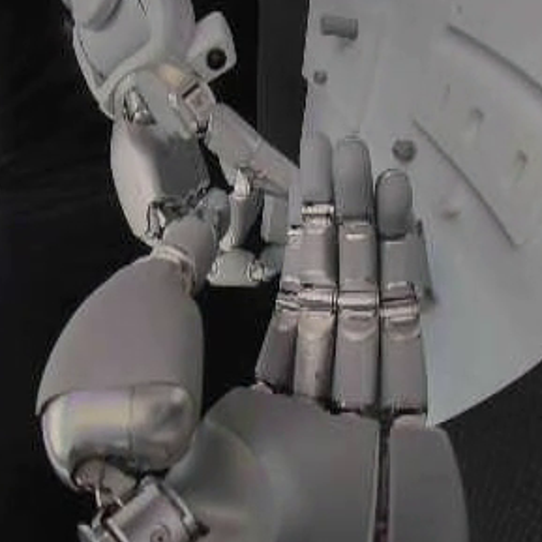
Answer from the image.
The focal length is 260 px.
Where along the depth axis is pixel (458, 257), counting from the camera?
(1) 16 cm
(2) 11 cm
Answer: 1
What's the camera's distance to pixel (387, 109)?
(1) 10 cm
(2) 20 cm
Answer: 2
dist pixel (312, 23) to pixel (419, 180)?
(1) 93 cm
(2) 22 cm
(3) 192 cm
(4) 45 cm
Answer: 2
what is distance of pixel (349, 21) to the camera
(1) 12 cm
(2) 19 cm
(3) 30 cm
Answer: 2
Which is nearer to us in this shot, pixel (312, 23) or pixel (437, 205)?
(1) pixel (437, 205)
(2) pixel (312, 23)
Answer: 1
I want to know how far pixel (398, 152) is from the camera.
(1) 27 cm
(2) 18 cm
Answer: 2
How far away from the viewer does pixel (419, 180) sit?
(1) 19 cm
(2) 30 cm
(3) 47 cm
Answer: 1
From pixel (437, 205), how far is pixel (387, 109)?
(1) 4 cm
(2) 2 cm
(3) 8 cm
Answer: 3
